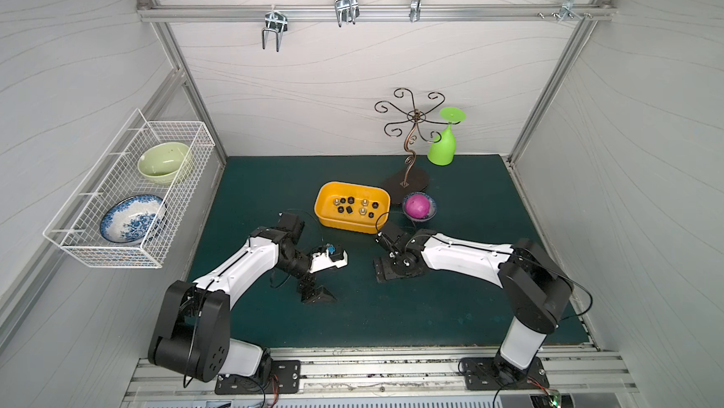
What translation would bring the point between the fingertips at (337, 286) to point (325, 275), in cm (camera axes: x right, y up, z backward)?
-2.3, 5.2, 8.1
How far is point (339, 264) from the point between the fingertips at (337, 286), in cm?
11.0
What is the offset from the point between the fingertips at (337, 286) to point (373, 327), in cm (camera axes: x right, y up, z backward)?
9.7, -12.1, -2.4
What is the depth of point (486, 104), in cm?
107.7
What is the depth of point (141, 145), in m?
0.75
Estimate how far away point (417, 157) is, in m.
1.04
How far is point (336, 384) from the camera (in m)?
0.74
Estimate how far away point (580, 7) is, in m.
0.80
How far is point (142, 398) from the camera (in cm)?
73.3
